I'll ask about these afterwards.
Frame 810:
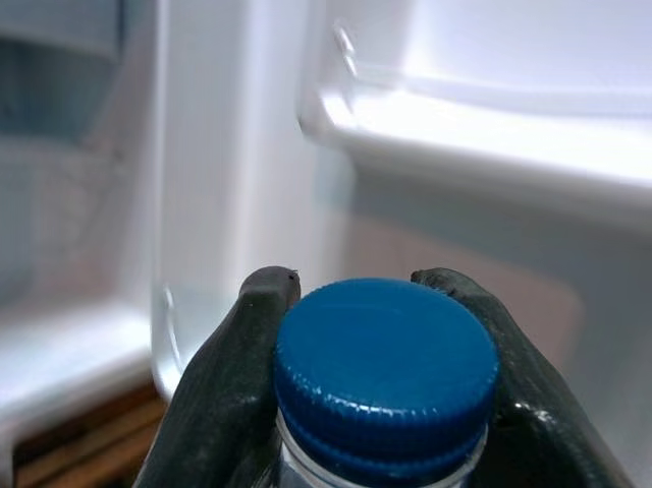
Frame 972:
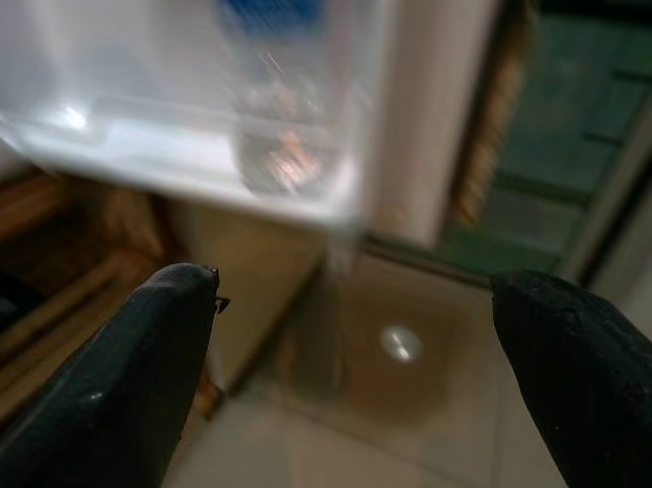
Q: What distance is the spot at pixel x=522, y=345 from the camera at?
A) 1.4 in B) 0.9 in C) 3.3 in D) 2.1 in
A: C)
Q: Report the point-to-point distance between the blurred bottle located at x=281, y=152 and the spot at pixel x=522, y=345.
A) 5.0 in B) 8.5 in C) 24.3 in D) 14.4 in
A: B)
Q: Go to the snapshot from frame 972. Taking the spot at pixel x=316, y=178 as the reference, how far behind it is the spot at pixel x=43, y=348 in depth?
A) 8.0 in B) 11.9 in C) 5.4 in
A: A)
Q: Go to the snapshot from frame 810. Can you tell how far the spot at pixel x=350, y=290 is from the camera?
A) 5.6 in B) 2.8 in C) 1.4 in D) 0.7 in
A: B)
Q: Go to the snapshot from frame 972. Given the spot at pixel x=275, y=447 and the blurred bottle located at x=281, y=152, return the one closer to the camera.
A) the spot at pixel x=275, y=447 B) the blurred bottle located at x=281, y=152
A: B)
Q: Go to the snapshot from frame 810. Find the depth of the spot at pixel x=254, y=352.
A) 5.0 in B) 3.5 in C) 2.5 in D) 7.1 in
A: C)
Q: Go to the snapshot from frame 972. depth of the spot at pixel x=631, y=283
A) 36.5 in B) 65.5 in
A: A)
